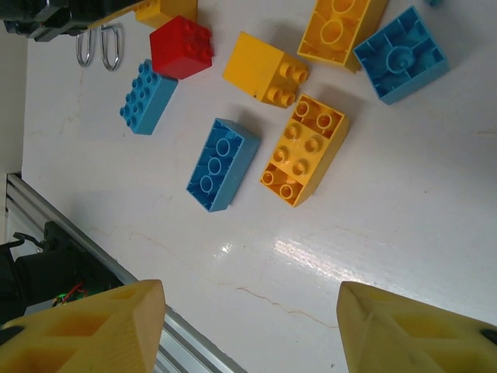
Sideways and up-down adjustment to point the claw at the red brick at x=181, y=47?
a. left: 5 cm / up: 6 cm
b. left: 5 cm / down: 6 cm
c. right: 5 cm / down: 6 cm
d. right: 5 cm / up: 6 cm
a.
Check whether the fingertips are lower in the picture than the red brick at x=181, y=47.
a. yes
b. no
a.
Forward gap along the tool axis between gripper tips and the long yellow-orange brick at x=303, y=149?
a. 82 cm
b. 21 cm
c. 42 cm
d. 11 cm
d.
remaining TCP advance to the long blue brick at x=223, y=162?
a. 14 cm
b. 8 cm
a.
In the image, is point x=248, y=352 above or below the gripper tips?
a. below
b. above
a.
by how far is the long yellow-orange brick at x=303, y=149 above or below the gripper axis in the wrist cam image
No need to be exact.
Up: 1 cm.
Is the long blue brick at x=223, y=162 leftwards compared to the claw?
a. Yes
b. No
a.
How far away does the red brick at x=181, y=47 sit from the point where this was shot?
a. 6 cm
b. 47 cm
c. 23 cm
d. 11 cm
c.
